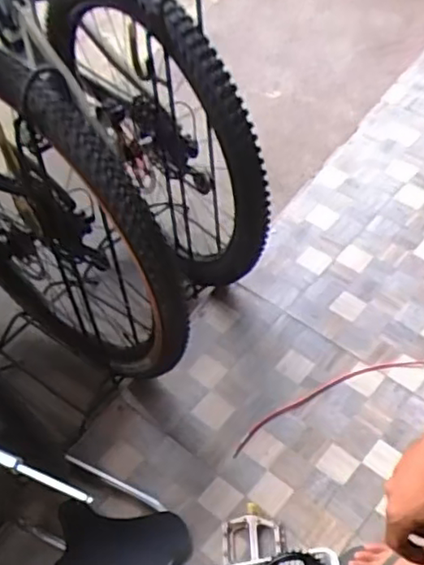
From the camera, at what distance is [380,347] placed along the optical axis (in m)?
1.38

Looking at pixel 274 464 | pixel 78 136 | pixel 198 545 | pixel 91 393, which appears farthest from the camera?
pixel 91 393

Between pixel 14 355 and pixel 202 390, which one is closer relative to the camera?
pixel 202 390

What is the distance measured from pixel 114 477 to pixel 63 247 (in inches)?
18.37

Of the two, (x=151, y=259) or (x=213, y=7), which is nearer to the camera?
(x=151, y=259)

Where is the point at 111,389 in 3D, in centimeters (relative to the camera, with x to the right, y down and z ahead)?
(-22.5, 24.1, 139.0)

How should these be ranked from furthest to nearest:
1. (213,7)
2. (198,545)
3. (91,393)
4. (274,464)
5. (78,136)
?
(213,7), (91,393), (274,464), (198,545), (78,136)

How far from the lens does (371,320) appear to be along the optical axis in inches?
55.97

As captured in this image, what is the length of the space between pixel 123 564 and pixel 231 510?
0.23 meters

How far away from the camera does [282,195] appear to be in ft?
6.42

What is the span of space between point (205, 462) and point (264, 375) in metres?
0.24

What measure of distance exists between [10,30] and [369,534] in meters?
1.42

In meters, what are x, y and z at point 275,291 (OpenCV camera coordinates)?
(0.149, 0.023, 1.485)

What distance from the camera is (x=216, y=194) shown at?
1.34 metres

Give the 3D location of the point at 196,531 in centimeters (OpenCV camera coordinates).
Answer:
(-2.7, 45.8, 112.0)

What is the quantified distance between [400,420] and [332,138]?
3.544ft

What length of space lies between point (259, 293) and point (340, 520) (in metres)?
0.55

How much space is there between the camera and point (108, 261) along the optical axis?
1299 millimetres

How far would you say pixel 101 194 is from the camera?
924mm

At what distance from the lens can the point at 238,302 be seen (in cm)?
146.1

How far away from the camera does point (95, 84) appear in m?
1.56

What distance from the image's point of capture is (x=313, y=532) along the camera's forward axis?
1120 mm

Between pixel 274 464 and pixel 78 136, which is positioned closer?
pixel 78 136
